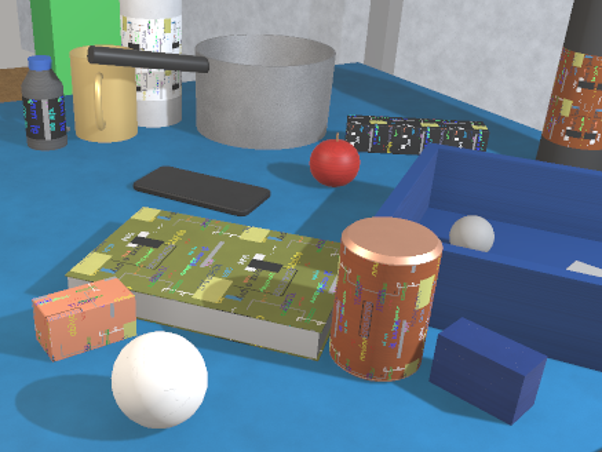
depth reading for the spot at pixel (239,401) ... 0.538 m
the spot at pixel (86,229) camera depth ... 0.770 m
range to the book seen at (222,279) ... 0.642 m
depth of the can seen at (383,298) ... 0.538 m
